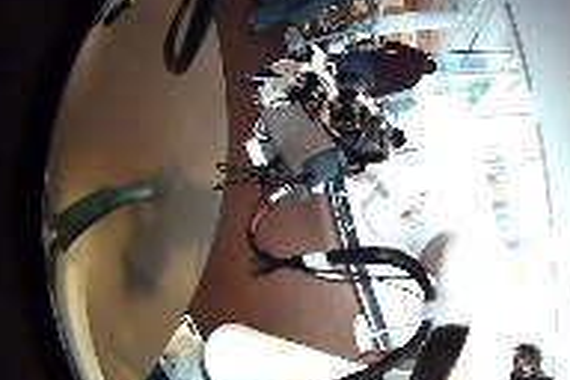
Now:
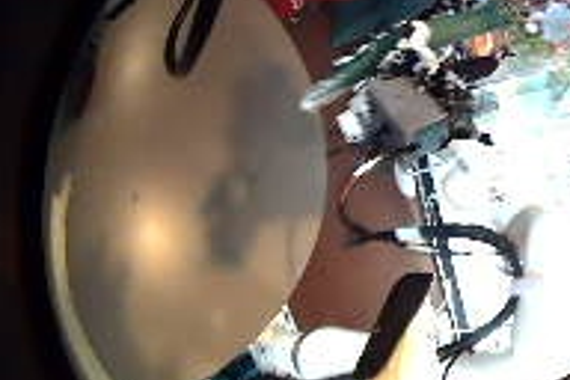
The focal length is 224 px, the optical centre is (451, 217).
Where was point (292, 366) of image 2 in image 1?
out of view
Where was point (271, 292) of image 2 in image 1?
[172, 298]
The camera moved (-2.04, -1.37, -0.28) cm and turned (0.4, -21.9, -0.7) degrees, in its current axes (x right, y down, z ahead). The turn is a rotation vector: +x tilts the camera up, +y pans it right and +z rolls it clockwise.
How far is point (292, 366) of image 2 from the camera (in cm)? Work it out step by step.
In image 1: out of view, so can't triangulate
Estimated depth ≈ 32.0 cm
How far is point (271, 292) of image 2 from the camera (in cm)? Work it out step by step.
In image 1: (172, 298)
Lens distortion: too large to triangulate
Estimated depth ≈ 36.5 cm
